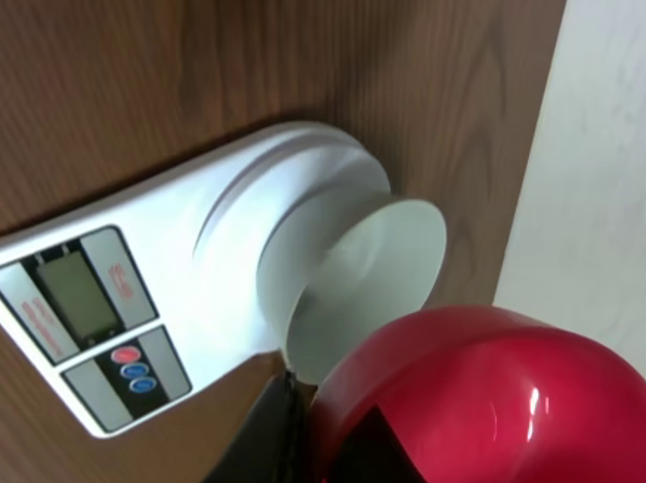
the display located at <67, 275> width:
0.8 in
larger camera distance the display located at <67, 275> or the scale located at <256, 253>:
the scale
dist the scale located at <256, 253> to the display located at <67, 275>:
3.6 in
